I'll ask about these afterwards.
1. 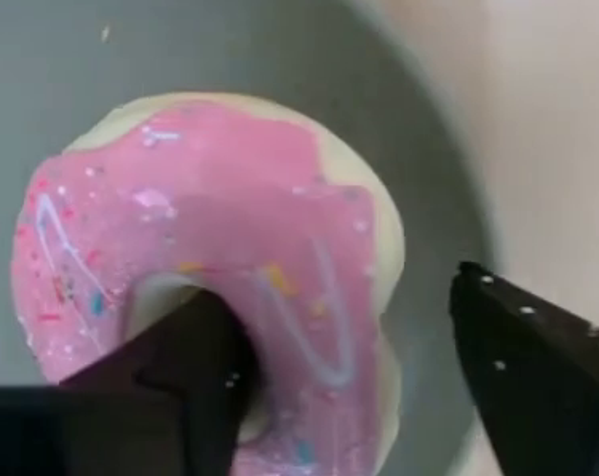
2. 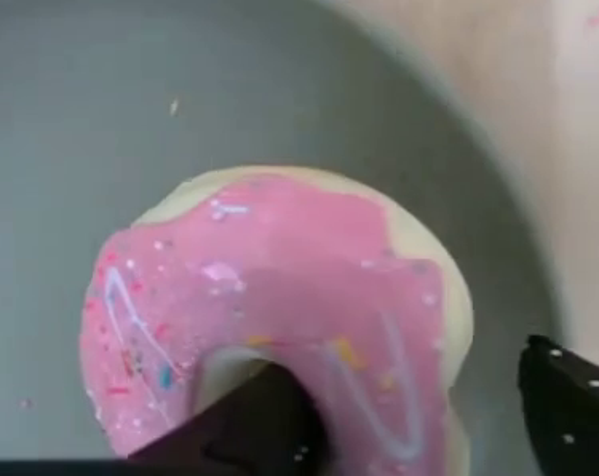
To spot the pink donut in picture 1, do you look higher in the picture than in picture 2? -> Yes
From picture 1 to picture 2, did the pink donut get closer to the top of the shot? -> No
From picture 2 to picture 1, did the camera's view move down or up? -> Down
